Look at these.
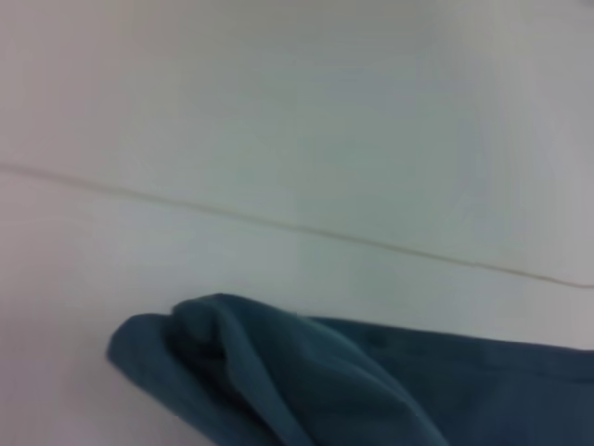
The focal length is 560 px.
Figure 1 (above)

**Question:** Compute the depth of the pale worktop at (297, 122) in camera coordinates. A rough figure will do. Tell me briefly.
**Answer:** Approximately 45 cm.

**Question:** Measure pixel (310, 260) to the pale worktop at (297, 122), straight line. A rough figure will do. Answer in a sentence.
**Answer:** It's about 13 cm.

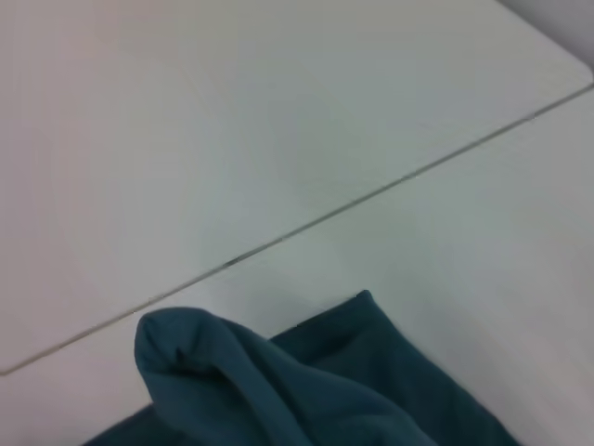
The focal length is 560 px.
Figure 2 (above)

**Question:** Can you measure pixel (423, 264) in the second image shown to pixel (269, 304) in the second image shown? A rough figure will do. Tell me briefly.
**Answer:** Just about 12 cm.

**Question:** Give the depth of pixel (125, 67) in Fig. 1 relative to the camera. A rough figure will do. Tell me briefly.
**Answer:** 41 cm, roughly.

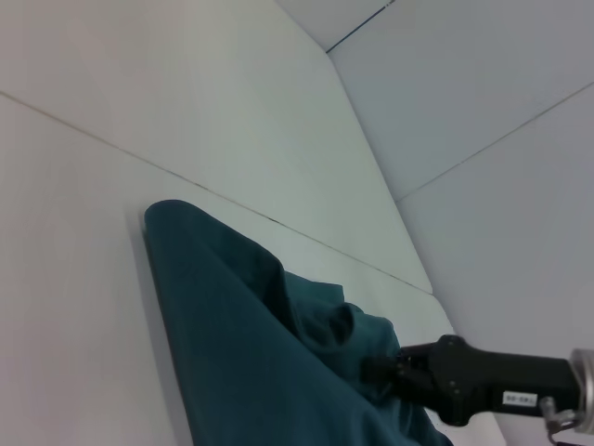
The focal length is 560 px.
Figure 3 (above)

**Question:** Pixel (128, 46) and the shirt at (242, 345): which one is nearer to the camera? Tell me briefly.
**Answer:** Should be the shirt at (242, 345).

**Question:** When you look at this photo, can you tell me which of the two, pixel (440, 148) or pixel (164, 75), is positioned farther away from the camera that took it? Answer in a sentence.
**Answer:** That's pixel (440, 148).

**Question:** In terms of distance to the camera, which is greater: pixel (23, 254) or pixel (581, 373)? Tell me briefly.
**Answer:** Pixel (581, 373), I'd say.

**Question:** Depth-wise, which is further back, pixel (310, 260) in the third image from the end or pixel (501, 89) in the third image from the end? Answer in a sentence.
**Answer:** I think pixel (501, 89) in the third image from the end.

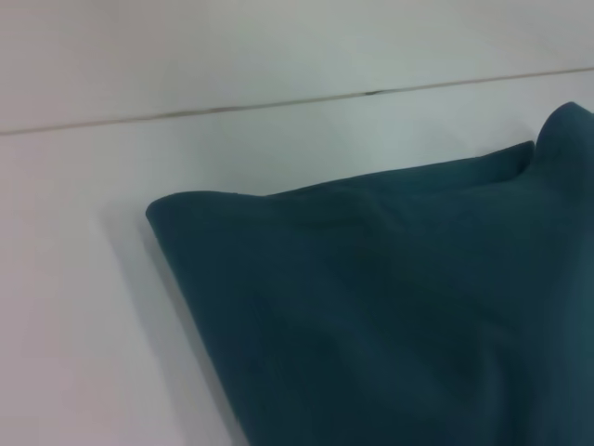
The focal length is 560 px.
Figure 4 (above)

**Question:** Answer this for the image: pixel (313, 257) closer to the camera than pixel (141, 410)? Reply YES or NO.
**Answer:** NO

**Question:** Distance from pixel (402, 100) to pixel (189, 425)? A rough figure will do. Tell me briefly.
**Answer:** ~24 cm

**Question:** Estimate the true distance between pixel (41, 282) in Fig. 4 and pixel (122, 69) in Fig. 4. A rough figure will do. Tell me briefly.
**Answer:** 13 cm

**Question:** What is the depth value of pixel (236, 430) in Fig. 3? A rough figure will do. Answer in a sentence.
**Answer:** It's 34 cm away.

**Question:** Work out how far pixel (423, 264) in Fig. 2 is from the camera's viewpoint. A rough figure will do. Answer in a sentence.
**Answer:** Pixel (423, 264) in Fig. 2 sits about 42 cm away.

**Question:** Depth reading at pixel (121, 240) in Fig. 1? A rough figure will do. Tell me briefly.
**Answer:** Looks like 32 cm.

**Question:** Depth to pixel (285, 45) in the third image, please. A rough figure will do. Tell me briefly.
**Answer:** Around 95 cm.

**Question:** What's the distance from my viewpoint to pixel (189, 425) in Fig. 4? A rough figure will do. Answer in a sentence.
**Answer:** That's 20 cm.

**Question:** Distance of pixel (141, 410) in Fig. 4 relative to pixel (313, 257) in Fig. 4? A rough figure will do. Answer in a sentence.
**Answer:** They're about 9 cm apart.

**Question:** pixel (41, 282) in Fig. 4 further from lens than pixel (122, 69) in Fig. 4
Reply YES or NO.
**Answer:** NO

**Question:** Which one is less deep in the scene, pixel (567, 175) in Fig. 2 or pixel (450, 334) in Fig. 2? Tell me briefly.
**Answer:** Going with pixel (450, 334) in Fig. 2.

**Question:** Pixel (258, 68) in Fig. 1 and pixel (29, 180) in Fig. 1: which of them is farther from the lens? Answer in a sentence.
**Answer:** The farther one is pixel (258, 68) in Fig. 1.

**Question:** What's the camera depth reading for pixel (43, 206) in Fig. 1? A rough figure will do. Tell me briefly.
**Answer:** Depth: 31 cm.

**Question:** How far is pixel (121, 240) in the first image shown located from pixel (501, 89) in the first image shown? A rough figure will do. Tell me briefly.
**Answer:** 47 cm or so.

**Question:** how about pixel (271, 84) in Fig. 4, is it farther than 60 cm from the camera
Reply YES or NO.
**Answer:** NO

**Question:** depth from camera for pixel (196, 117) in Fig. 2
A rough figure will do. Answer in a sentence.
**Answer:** The camera is 48 cm from pixel (196, 117) in Fig. 2.

